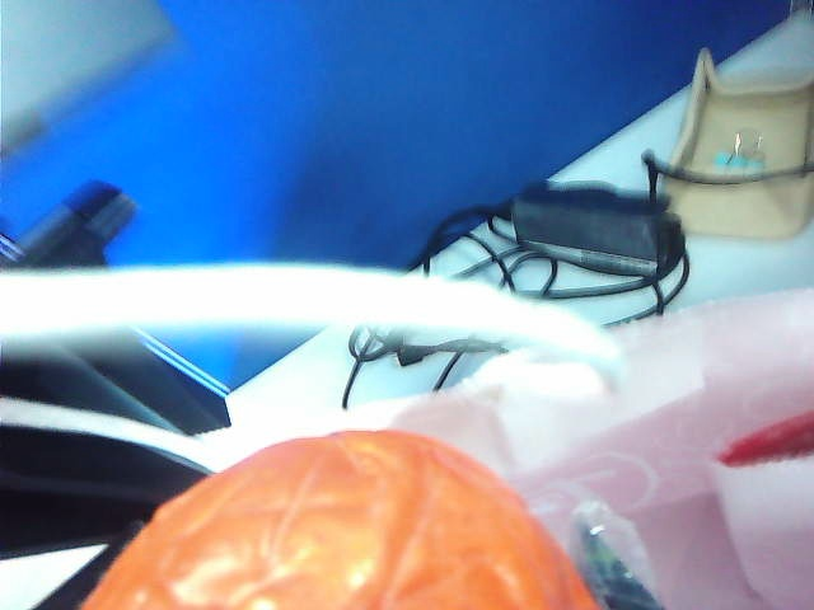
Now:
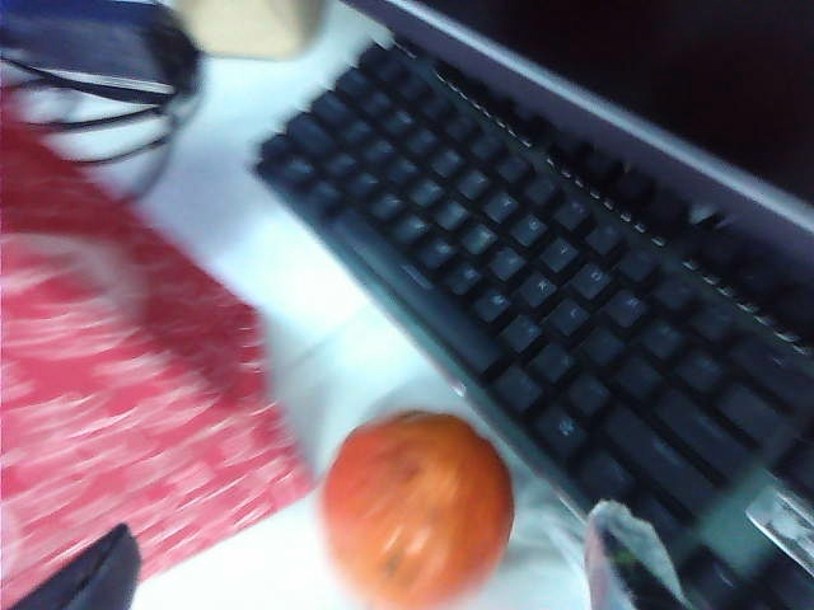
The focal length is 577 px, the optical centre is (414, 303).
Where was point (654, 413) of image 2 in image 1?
out of view
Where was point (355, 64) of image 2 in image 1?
out of view
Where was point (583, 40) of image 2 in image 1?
out of view
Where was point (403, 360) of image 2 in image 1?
out of view
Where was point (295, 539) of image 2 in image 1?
out of view
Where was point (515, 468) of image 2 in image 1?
out of view
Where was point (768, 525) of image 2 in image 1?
out of view
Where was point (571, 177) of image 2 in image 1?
out of view
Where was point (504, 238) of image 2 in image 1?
out of view
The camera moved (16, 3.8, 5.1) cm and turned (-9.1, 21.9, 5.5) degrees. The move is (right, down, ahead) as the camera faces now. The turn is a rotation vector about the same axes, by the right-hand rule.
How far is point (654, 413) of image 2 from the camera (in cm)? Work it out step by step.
In image 1: out of view, so can't triangulate
Depth by eye ≈ 24.3 cm
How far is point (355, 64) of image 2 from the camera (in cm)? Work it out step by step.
In image 1: out of view, so can't triangulate
Depth by eye ≈ 34.2 cm
